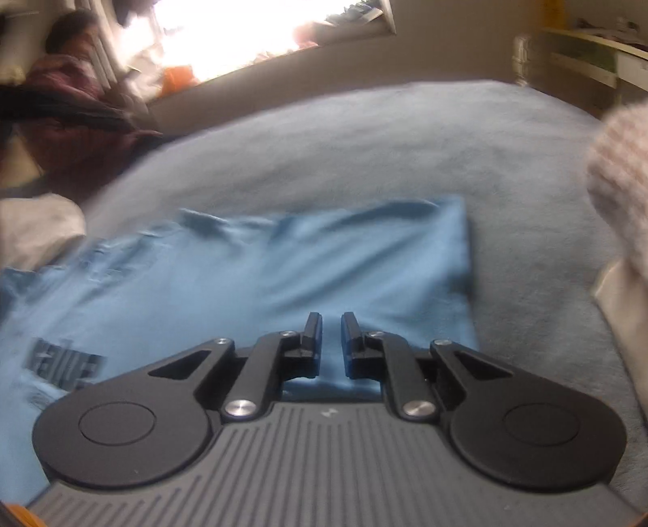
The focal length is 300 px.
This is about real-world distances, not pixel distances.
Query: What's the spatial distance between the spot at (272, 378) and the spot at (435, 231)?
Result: 19.5 cm.
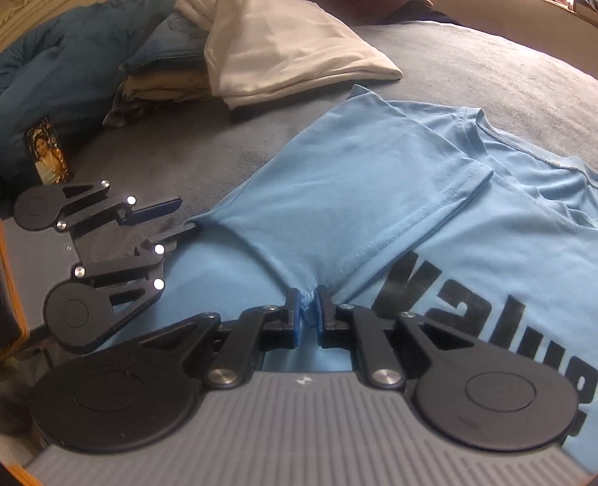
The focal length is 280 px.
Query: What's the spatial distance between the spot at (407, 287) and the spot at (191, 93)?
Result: 39.3 cm.
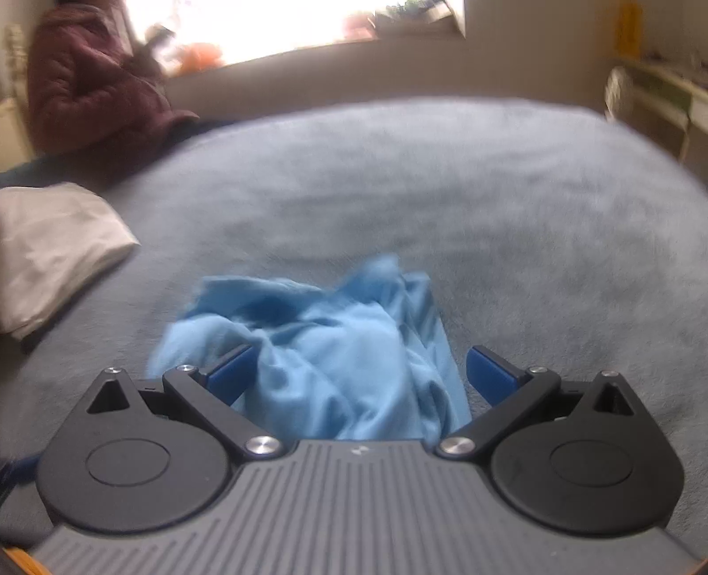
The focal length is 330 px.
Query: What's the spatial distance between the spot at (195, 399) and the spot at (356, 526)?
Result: 5.3 cm.
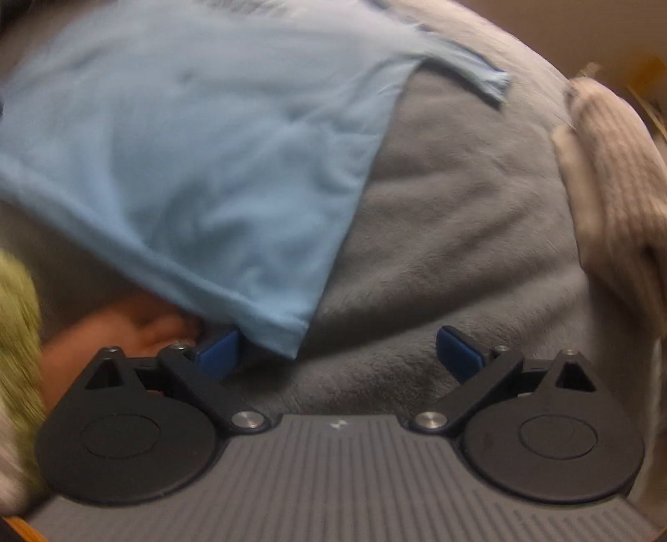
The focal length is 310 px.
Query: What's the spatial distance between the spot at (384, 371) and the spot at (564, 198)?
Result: 28.9 cm.
